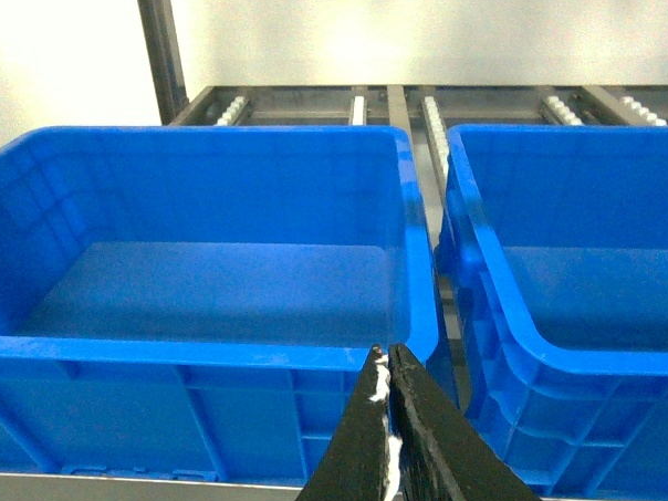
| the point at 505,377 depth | 27.3 cm |
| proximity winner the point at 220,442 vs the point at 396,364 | the point at 396,364 |
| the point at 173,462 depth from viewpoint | 31.9 cm |
